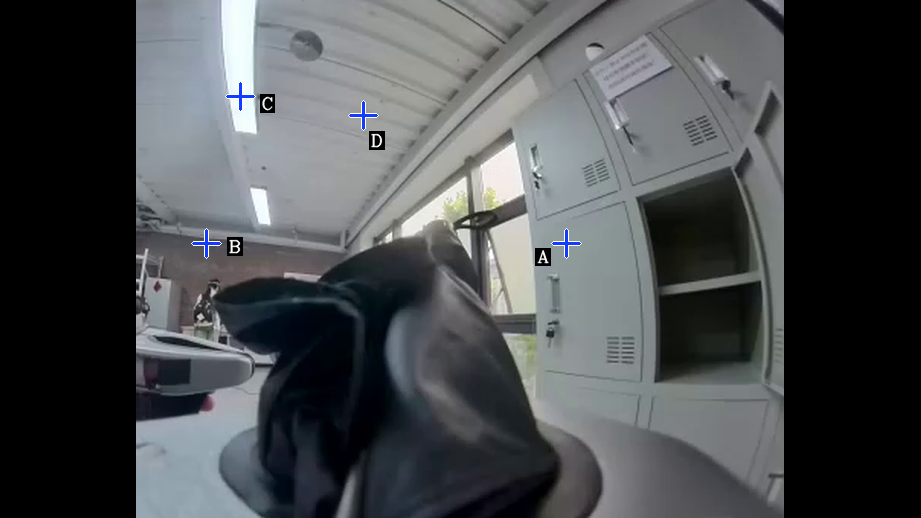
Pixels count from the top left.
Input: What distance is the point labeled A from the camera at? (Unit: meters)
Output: 0.65 m.
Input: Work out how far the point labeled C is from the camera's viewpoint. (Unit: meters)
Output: 0.99 m.
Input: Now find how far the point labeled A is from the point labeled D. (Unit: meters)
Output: 2.21 m.
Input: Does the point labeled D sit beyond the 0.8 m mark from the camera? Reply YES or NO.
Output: YES.
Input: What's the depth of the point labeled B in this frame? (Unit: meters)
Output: 2.63 m.
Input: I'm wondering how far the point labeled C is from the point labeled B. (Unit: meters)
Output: 3.54 m.
